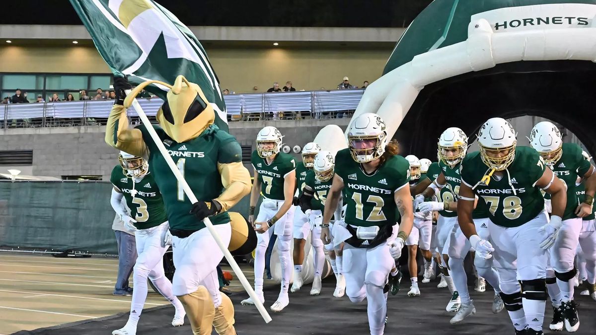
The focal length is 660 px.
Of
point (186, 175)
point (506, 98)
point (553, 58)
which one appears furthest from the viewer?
point (506, 98)

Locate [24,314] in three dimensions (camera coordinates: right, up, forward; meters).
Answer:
(-3.24, -1.74, 7.77)

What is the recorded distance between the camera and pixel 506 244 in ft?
19.2

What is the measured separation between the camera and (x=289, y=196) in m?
8.54

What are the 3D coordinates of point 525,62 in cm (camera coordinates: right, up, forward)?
(433, 199, 1251)

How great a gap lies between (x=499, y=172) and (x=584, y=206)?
2.08 meters

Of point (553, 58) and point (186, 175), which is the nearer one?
point (186, 175)

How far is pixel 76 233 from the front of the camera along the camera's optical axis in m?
16.5

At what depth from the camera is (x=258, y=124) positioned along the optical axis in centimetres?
1994

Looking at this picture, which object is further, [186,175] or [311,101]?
[311,101]

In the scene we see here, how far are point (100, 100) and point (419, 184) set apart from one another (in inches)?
572

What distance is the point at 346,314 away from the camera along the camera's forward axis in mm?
8234

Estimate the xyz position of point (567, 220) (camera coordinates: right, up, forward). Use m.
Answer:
(3.02, -0.59, 7.35)

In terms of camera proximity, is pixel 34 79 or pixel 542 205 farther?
pixel 34 79

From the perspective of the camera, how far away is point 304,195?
367 inches

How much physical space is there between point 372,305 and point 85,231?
40.4 feet

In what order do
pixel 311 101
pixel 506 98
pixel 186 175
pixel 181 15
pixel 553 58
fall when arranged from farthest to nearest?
pixel 181 15
pixel 311 101
pixel 506 98
pixel 553 58
pixel 186 175

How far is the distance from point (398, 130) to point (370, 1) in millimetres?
14894

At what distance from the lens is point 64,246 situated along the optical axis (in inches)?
650

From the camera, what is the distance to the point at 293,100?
65.6 feet

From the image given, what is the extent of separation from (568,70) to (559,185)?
7.90 m

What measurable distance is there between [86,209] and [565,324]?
12152 millimetres

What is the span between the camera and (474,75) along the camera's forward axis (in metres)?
12.8
